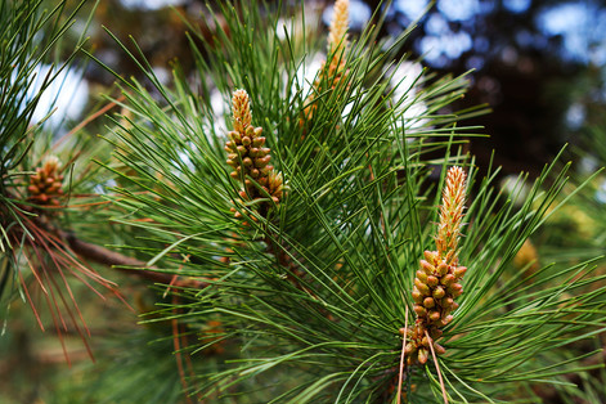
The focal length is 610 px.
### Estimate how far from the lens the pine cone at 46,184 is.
The camera is 37.6cm from the pine cone at 46,184.

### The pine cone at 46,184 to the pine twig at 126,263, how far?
The distance is about 7.1cm.

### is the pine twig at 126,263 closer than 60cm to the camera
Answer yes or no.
yes

